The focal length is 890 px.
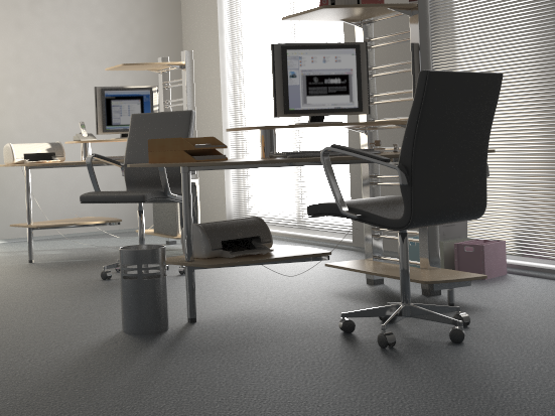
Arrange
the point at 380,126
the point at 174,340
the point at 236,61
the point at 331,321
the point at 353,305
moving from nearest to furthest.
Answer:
1. the point at 174,340
2. the point at 331,321
3. the point at 353,305
4. the point at 380,126
5. the point at 236,61

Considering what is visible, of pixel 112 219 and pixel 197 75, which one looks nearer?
pixel 112 219

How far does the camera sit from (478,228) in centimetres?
562

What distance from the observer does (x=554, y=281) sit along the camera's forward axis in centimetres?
497

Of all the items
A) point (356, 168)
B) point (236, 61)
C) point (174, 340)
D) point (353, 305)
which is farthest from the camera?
point (236, 61)

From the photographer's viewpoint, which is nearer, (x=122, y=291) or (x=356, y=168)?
(x=122, y=291)

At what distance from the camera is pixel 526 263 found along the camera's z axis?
17.4ft

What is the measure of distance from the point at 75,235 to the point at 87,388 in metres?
5.55

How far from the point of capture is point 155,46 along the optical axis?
8.78 metres

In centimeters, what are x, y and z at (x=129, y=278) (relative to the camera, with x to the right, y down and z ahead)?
(-67, 32, 402)

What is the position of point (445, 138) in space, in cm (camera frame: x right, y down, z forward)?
(64, -27, 348)

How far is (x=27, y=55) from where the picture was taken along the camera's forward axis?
812 cm

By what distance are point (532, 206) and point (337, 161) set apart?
1605mm

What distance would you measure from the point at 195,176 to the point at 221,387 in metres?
4.11

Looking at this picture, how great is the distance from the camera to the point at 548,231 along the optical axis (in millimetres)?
5147

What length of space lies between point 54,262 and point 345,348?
3.51 m

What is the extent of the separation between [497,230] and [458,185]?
6.58 feet

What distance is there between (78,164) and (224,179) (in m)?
2.09

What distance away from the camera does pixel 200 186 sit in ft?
28.8

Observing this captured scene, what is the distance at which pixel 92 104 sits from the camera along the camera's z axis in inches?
333

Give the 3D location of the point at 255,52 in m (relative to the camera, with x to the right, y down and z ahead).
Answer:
(-0.20, -1.41, 8.05)

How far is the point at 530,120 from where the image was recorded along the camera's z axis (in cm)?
519

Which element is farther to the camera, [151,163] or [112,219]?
[112,219]
